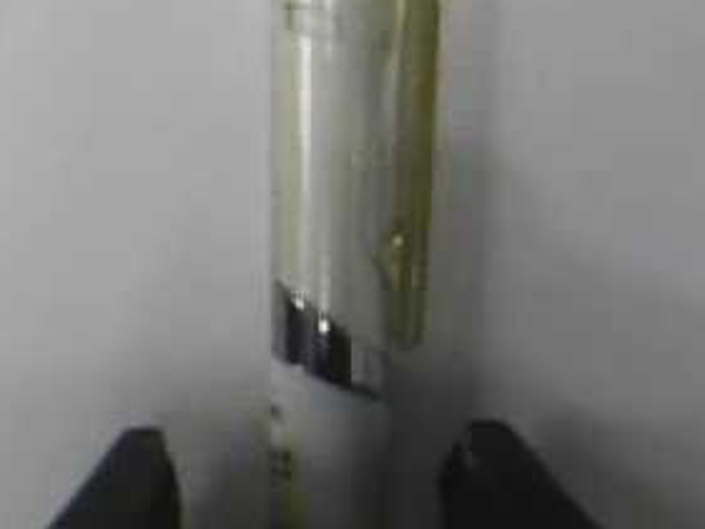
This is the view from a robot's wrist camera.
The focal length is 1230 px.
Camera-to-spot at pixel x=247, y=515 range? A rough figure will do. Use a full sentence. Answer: The camera is separated from the spot at pixel x=247, y=515 by 13 cm.
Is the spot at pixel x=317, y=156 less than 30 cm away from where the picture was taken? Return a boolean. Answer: true
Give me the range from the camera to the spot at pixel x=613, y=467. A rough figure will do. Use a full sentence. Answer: The spot at pixel x=613, y=467 lies at roughly 12 cm from the camera.
